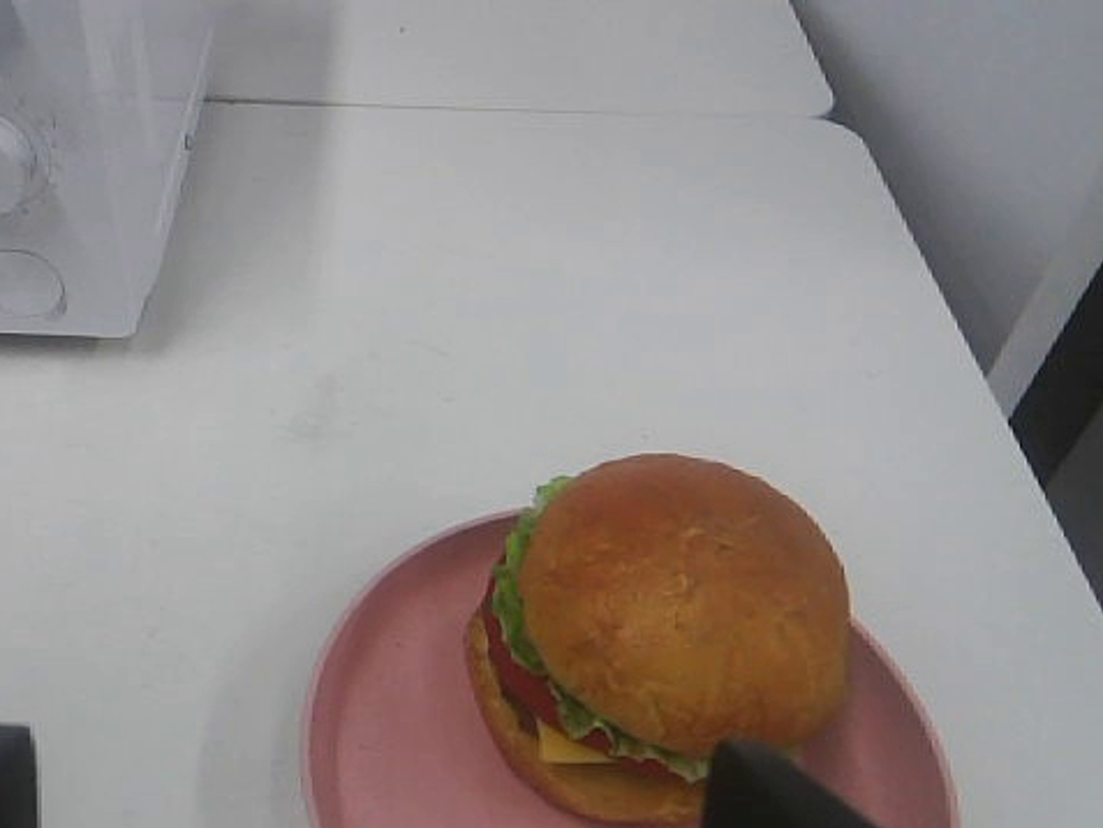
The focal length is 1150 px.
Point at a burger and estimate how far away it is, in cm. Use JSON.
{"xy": [662, 618], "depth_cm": 31.5}
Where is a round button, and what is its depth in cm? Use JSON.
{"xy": [19, 283], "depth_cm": 49.7}
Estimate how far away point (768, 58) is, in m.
0.715
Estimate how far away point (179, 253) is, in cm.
58.2
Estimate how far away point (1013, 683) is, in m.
0.410
